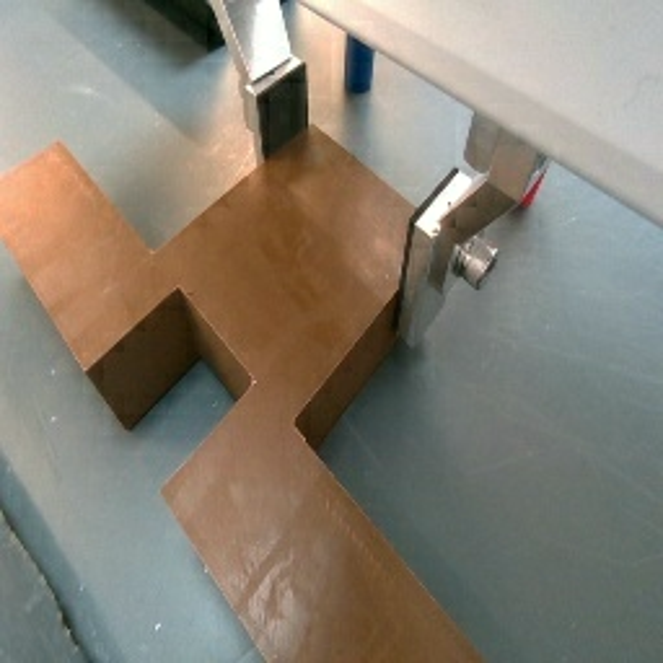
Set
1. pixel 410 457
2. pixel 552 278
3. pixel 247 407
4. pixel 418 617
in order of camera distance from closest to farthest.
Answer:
pixel 418 617 < pixel 247 407 < pixel 410 457 < pixel 552 278

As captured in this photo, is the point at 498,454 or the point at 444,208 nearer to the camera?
the point at 444,208

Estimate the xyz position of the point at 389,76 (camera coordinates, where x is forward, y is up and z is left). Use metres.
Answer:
(0.218, 0.104, -0.036)

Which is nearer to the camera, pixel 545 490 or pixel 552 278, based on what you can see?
pixel 545 490

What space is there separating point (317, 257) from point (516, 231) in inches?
3.76

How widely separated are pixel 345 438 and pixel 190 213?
0.099 metres

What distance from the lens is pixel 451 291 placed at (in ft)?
0.524

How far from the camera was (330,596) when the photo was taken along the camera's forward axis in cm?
9.0

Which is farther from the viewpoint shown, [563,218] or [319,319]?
[563,218]

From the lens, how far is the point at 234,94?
0.207m

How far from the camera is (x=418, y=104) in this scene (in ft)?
0.685

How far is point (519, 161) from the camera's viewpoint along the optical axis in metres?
0.089

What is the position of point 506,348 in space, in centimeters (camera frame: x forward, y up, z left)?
(15.0, -0.5, -6.8)

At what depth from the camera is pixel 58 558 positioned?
116mm

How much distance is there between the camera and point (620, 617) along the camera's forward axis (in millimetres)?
114

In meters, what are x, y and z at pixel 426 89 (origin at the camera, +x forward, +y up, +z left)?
(0.215, 0.097, -0.054)

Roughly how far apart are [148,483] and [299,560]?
0.192 ft

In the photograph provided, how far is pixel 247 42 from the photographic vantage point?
0.138 meters

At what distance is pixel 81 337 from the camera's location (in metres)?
0.118

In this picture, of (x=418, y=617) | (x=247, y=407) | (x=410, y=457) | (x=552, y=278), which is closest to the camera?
(x=418, y=617)

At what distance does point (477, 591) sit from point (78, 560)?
115 mm

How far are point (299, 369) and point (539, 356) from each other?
9.3 centimetres

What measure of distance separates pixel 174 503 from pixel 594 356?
0.149m
